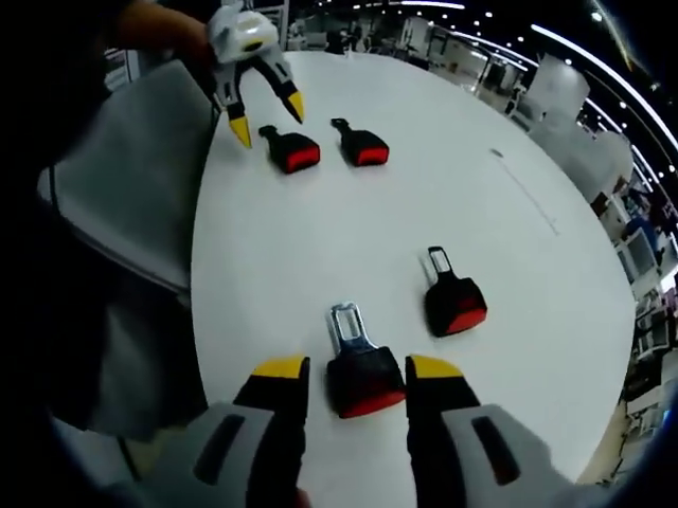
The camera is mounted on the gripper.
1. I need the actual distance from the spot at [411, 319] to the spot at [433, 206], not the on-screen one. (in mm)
151 millimeters
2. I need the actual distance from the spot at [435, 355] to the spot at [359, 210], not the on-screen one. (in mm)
167 millimeters
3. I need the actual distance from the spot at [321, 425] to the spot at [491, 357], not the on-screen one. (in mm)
168 millimeters
